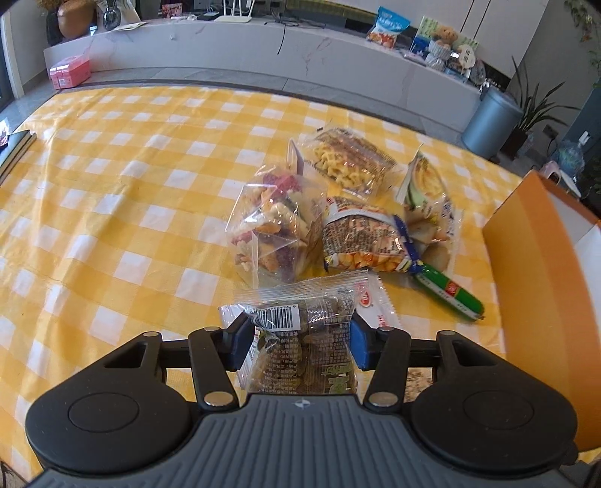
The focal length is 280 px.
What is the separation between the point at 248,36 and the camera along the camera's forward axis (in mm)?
1150

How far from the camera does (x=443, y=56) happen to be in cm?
116.2

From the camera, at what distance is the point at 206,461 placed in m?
0.041

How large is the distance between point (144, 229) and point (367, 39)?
1664 millimetres

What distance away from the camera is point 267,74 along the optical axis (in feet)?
4.409

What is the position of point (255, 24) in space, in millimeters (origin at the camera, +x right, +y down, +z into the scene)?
(-245, -1185, 1095)

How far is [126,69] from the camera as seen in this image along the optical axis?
1.269 m

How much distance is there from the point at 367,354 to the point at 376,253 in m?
0.138

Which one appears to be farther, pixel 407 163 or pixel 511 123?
pixel 511 123

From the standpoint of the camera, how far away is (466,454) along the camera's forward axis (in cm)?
3.8

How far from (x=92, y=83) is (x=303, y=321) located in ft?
6.621

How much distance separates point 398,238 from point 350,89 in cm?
145.4

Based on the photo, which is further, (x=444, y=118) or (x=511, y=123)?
(x=444, y=118)

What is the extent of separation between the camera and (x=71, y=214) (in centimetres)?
22.4

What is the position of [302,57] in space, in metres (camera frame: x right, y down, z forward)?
(0.005, -1.038, 1.237)

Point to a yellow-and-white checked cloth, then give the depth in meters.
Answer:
[124,180], 0.258 meters

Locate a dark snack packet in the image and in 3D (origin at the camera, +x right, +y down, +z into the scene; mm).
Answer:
(301, 330), at (0, 38, 131)

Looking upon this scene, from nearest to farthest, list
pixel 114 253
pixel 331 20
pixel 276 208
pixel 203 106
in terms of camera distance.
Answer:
pixel 276 208
pixel 114 253
pixel 203 106
pixel 331 20

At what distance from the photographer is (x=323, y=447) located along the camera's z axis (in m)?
0.047
